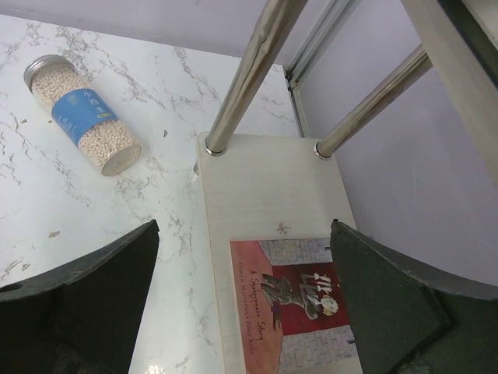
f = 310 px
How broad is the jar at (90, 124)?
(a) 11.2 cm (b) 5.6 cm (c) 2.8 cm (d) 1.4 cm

(b)

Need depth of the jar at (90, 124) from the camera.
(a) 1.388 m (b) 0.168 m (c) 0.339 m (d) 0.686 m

(c)

